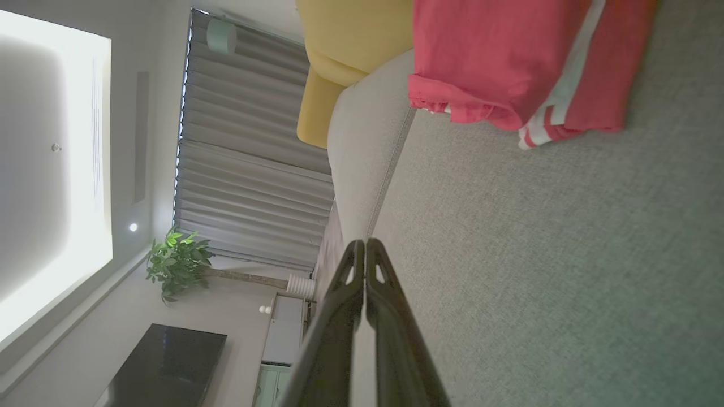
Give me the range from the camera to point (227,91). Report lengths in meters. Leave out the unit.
3.190
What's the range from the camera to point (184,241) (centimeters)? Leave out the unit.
320.7
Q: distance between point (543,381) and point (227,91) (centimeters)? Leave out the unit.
383.9
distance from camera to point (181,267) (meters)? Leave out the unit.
3.031
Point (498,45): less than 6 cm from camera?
No.
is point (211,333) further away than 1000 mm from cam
Yes.
